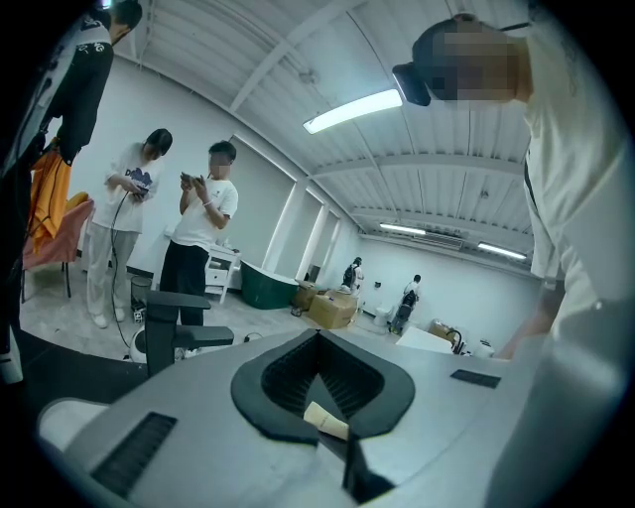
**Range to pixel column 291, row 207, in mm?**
3100 millimeters.

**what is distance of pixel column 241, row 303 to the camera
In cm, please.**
227.2 centimeters.

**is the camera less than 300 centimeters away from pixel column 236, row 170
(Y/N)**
Y.

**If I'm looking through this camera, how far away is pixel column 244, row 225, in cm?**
256.5 centimeters.

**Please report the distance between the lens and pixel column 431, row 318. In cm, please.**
340.4 centimeters.

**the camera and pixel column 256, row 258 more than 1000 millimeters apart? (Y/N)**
Y.

